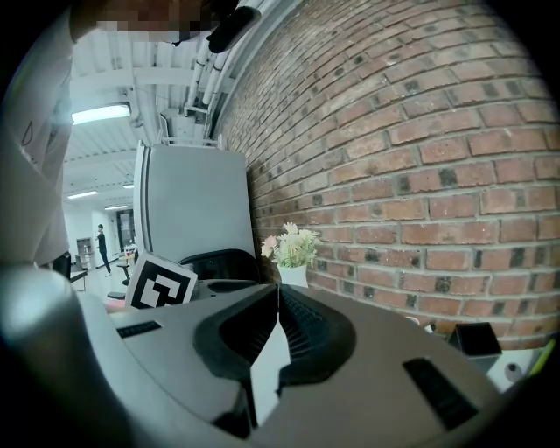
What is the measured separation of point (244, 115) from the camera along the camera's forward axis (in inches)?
32.71

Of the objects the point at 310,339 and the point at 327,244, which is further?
the point at 327,244

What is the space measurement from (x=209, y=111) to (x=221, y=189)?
1.469 m

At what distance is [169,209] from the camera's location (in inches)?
18.47

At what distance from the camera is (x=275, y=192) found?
624 millimetres

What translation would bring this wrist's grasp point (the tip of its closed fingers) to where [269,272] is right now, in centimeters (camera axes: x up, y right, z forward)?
(-25.4, -5.3, 64.2)

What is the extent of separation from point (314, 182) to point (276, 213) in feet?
0.859

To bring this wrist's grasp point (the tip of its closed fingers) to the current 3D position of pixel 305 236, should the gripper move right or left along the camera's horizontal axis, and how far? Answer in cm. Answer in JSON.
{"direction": "right", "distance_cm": 7.1}

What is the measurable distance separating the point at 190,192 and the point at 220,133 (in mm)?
1345

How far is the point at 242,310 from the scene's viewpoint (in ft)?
0.220

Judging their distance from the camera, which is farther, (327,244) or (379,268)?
(327,244)

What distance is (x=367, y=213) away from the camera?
1.017ft

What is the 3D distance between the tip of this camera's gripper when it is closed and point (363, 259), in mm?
332

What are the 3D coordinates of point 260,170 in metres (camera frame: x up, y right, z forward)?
(0.284, -0.112, 0.714)

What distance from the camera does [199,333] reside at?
41mm

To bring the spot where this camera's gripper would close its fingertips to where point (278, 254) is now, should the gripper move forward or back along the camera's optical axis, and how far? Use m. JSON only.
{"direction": "forward", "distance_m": 0.208}

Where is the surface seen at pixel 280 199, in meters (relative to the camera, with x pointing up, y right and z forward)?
(0.098, 0.001, 0.598)

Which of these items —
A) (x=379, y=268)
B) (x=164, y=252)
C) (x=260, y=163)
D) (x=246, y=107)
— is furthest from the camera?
(x=246, y=107)

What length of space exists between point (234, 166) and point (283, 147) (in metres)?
0.291

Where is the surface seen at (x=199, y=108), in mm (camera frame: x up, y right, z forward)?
(1376, -979, 1172)

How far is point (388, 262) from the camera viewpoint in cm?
27.4

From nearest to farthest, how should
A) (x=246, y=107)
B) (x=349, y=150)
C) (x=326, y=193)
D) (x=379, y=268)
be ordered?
(x=379, y=268) < (x=349, y=150) < (x=326, y=193) < (x=246, y=107)

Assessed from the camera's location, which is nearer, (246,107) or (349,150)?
(349,150)

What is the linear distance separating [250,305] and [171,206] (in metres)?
0.613

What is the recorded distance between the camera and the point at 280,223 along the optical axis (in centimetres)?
61.9

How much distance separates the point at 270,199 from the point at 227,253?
0.332 meters

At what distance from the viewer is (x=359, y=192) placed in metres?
0.322
